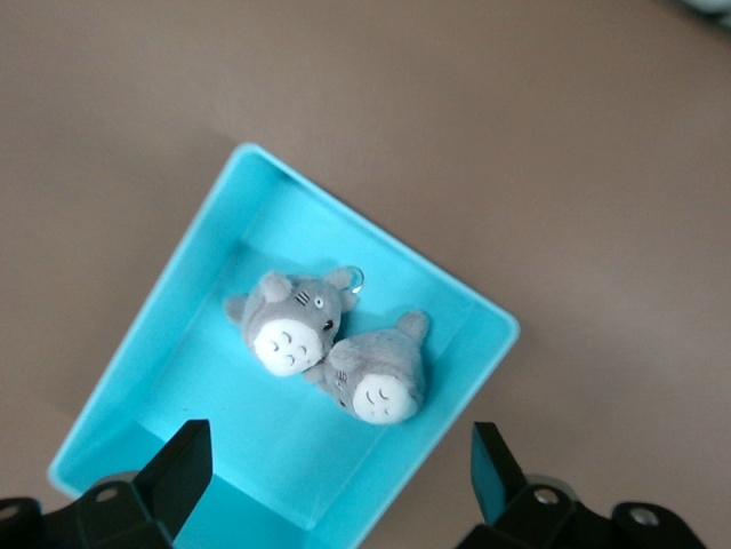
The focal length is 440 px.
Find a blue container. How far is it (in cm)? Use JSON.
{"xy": [308, 475], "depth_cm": 45.4}
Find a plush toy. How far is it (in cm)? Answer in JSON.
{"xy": [371, 372], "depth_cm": 35.6}
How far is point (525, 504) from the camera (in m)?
0.101
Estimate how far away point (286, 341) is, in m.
0.358
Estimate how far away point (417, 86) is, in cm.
39.3
